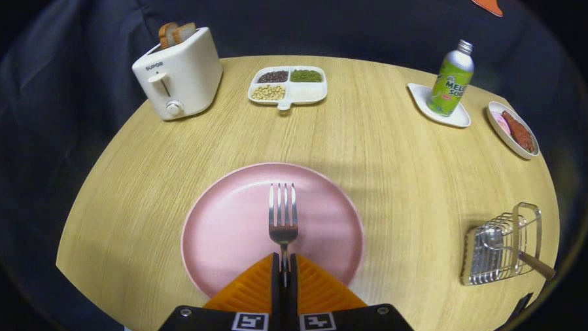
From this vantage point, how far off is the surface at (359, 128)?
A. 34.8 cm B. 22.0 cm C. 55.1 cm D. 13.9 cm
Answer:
A.
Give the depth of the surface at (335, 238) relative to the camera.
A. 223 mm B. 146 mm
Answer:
A.
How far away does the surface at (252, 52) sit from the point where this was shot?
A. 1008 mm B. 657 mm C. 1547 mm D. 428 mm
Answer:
B.
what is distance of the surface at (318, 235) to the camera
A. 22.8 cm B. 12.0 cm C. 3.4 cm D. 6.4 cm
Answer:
A.
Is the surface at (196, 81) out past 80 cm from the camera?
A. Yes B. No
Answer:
B.
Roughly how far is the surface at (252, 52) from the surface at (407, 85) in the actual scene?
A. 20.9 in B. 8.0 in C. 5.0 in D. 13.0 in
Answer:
A.
